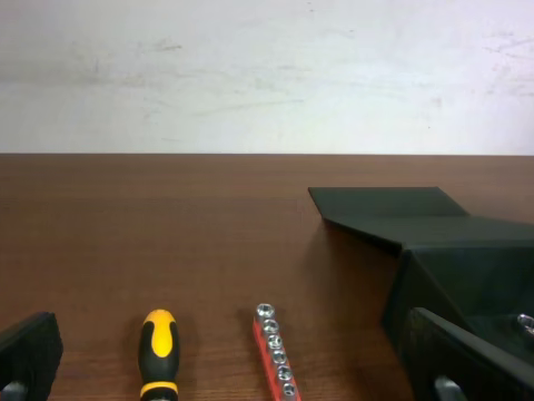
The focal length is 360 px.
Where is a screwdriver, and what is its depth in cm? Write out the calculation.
Location: (159, 346)
Edges: (138, 355), (178, 355)
Apparent size = 178 - 138 = 40 px
Real size: about 2.8 cm
Depth = focal length * real size / apparent size = 360 * 2.8 / 40 = 25.2 cm
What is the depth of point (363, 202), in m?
0.502
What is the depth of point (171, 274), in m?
0.359
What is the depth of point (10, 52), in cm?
51.0
